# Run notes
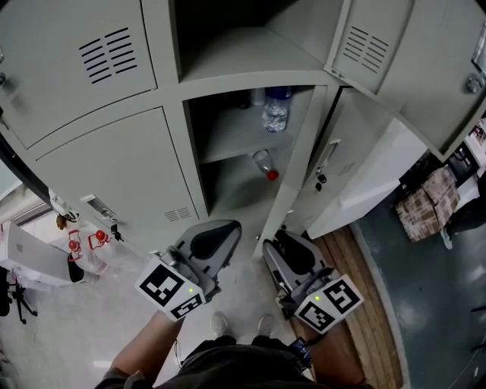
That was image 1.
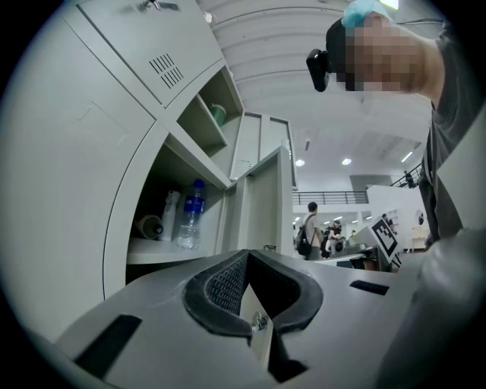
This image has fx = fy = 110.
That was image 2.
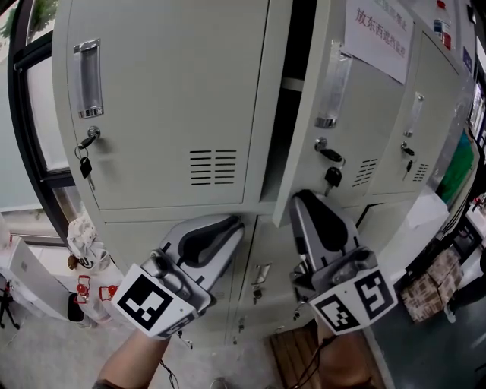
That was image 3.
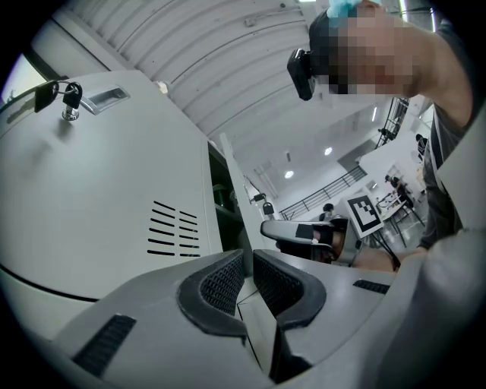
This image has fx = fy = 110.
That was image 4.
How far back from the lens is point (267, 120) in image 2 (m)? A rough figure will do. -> The picture puts point (267, 120) in image 2 at a depth of 0.52 m.
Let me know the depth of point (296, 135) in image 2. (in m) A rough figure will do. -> Point (296, 135) in image 2 is at a depth of 3.74 m.
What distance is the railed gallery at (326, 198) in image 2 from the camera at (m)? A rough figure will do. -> The railed gallery at (326, 198) in image 2 is at a depth of 5.44 m.
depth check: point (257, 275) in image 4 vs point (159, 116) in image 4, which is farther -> Given point (257, 275) in image 4 and point (159, 116) in image 4, the farther one from the lens is point (159, 116) in image 4.
